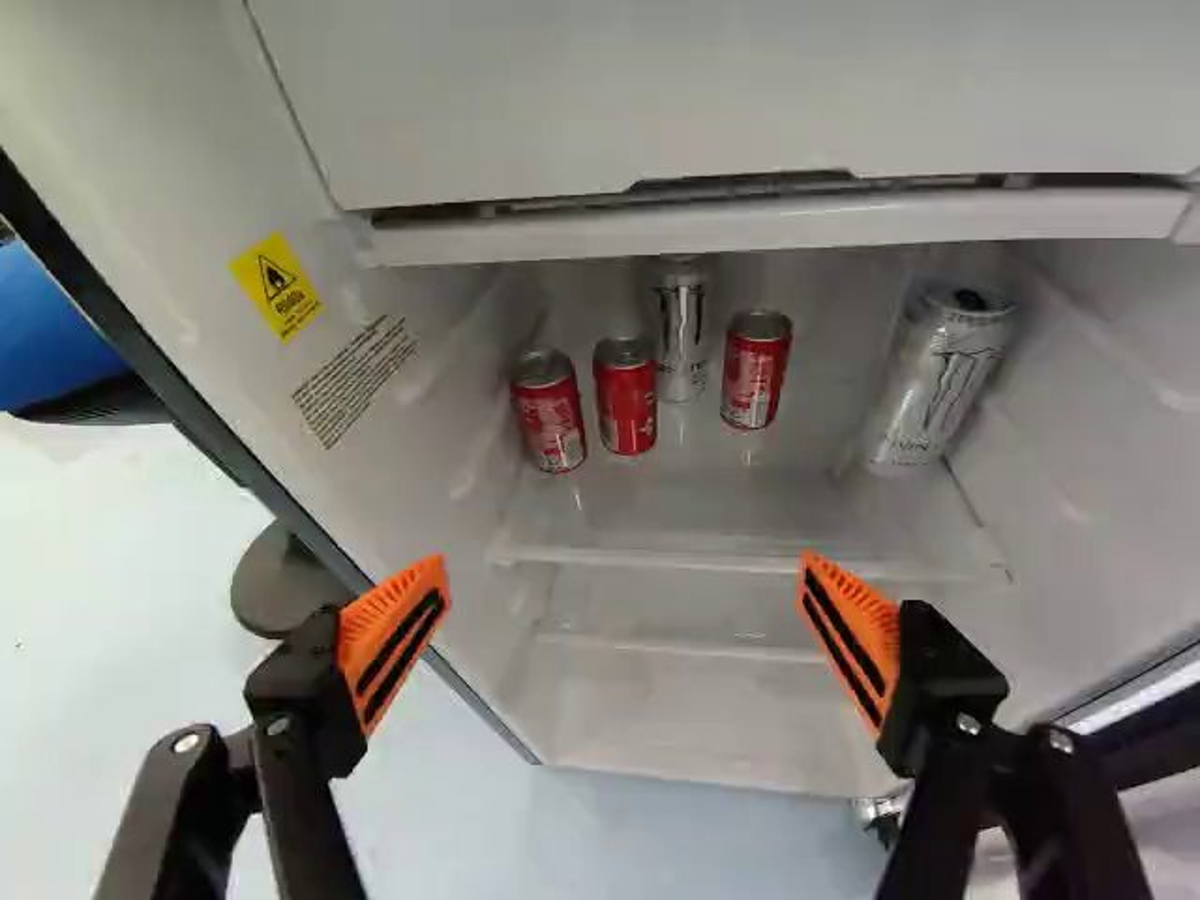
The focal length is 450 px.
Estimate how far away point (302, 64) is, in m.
0.15
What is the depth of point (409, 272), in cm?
25.7
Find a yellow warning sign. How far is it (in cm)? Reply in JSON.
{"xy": [278, 285], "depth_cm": 17.7}
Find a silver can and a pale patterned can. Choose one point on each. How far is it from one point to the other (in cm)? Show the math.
Silver can: pixel (685, 338), depth ≈ 43.6 cm
Pale patterned can: pixel (938, 381), depth ≈ 31.7 cm
Difference in the image plane ≈ 17.5 cm
Depth difference = 43.6 - 31.7 = 11.9 cm
Distance = sqrt(difference in the image plane^2 + depth difference^2) = sqrt(17.5^2 + 11.9^2) = 21.2 cm
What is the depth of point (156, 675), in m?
0.71
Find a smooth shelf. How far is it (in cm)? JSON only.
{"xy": [750, 503], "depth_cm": 59.2}
